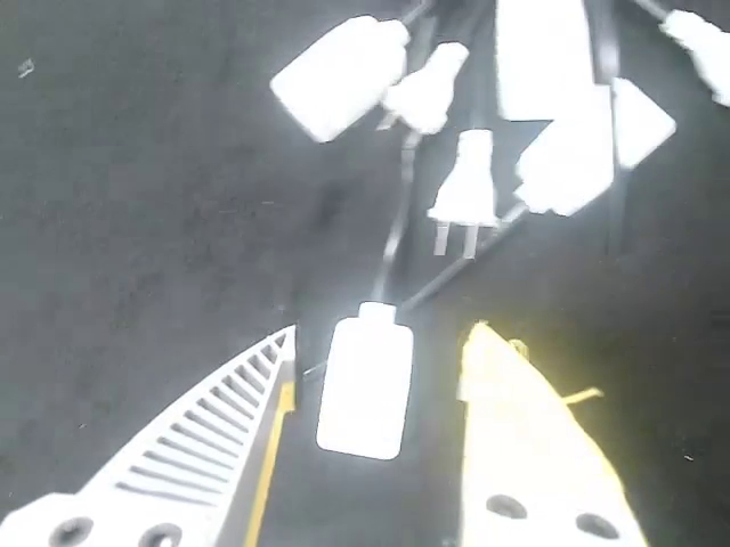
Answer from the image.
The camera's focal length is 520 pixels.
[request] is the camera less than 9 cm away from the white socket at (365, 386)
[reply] no
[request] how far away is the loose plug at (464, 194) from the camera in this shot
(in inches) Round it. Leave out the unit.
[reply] 8
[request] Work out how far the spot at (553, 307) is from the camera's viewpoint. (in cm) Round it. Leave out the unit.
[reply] 20
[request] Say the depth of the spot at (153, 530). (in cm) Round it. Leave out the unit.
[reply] 7
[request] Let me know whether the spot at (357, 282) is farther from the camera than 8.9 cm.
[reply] yes
